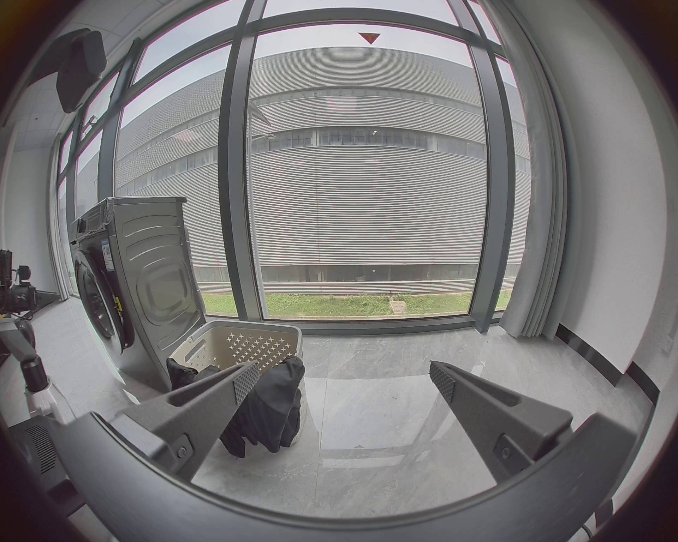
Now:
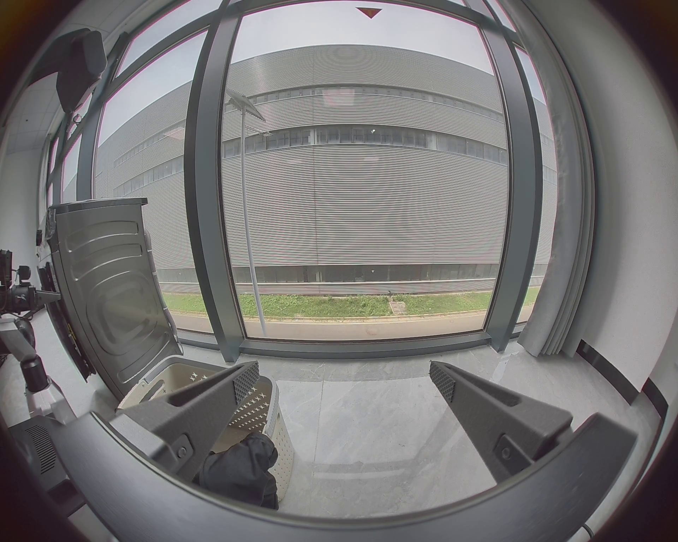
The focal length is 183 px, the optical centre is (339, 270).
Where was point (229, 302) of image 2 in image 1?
[250, 287]
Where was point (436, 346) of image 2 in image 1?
[425, 326]
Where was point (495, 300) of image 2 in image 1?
[477, 288]
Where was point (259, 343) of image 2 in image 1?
[274, 323]
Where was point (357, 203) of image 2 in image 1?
[358, 206]
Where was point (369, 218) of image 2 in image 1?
[367, 218]
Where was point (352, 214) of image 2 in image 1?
[354, 215]
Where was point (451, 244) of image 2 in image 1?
[435, 239]
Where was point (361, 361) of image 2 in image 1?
[361, 337]
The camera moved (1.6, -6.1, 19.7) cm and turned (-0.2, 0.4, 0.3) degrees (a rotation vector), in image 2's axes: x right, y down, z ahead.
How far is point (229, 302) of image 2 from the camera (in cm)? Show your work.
Same point in image 1: (250, 287)
Lens distortion: too large to triangulate
Depth ~ 81.0 cm
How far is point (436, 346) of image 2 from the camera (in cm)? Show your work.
Same point in image 1: (425, 326)
Lens distortion: too large to triangulate
Depth ~ 86.7 cm
